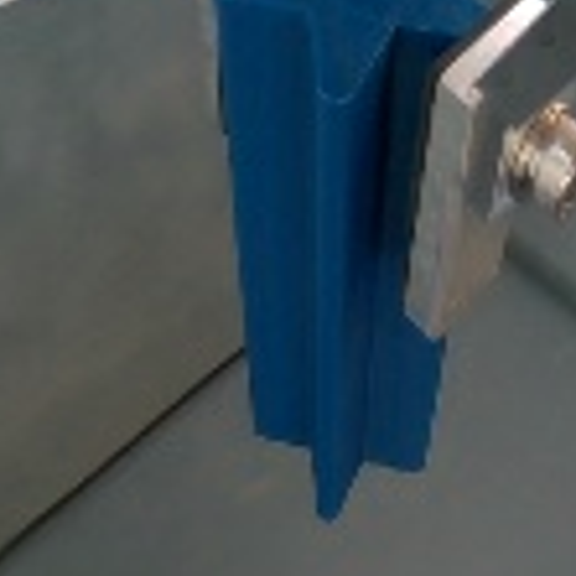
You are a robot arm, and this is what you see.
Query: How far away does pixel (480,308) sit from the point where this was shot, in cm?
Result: It's about 61.8 cm away.
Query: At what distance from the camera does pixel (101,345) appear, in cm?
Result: About 49.2 cm from the camera.
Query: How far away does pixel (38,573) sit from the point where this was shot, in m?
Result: Depth: 0.447 m.
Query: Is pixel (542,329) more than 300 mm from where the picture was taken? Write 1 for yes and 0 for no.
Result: 1
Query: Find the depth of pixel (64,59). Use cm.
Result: Close to 49.3 cm.
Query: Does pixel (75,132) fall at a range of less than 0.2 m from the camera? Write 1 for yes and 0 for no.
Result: 0
